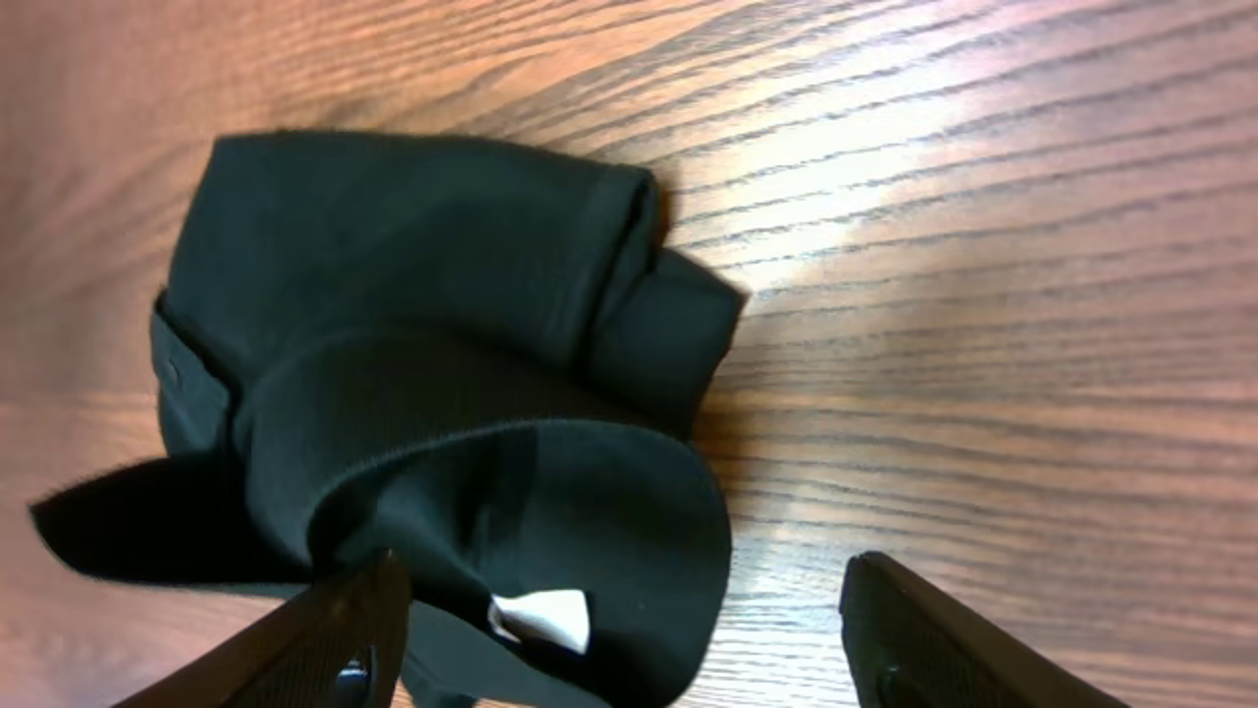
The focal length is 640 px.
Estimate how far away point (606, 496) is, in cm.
17.8
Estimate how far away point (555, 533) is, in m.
0.179
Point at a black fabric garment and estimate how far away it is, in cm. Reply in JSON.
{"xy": [443, 343], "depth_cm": 18.8}
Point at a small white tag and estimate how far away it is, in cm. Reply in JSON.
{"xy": [543, 616], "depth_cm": 18.7}
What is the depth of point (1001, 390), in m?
0.185
